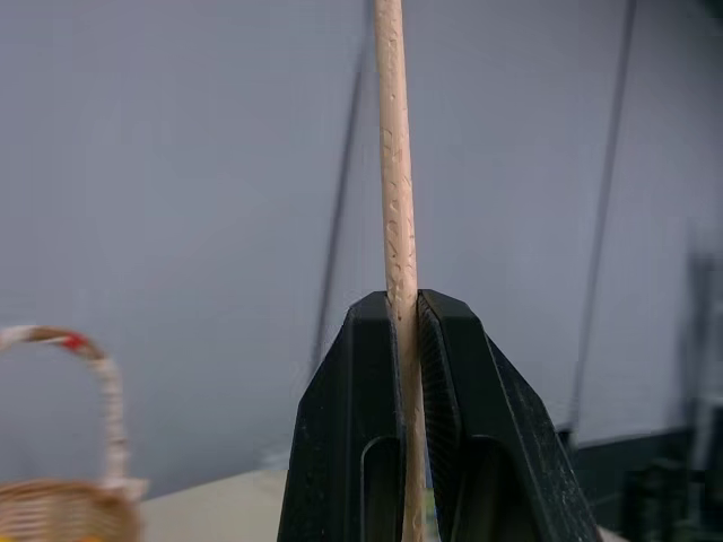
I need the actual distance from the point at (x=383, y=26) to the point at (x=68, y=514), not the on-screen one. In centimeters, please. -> Measured in 3D, the distance from the point at (x=383, y=26) to the point at (x=68, y=514) is 48.9cm.
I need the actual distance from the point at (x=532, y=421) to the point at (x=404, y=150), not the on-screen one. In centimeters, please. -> Measured in 3D, the distance from the point at (x=532, y=421) to the point at (x=404, y=150) is 6.1cm.
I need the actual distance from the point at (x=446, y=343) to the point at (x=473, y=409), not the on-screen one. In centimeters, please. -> Measured in 3D, the distance from the point at (x=446, y=343) to the point at (x=473, y=409) is 1.3cm.
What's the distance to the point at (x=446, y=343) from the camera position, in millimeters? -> Measured from the camera, the point at (x=446, y=343) is 72mm away.
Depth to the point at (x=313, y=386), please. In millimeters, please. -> The estimated depth of the point at (x=313, y=386) from the camera is 67mm.
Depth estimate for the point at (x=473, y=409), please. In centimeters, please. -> The camera sees the point at (x=473, y=409) at a depth of 6.1cm.
